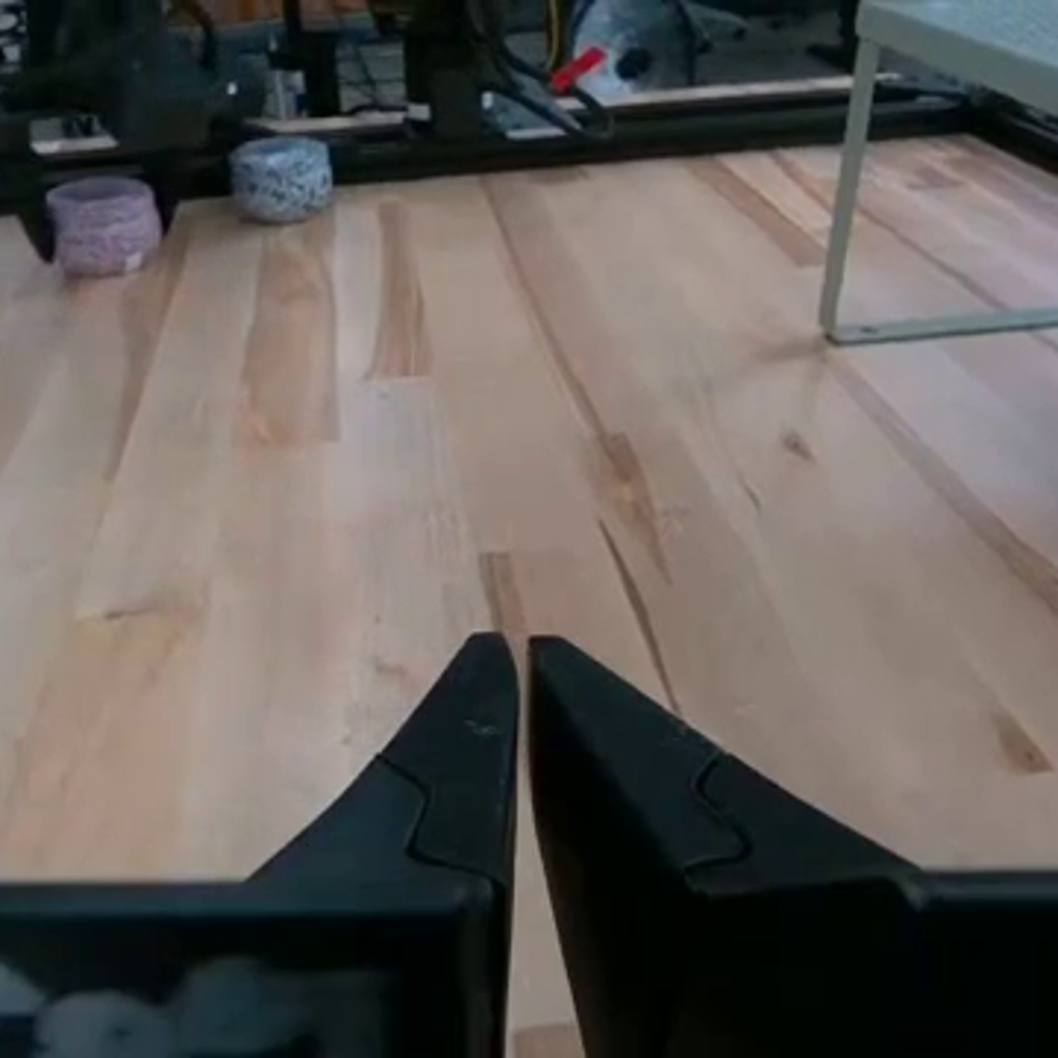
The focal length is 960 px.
### To bring the small round patterned dish at (277,166) to the pale patterned holder at (107,221), should the robot move it toward the left or the right side of the image?
Options: left | right
left

### Please say whether the small round patterned dish at (277,166) is too wide for gripper fingers that open to 40mm.
Options: No | Yes
Yes

### Is the gripper opening of 20mm too narrow to fit around the pale patterned holder at (107,221)?
Options: Yes | No
Yes

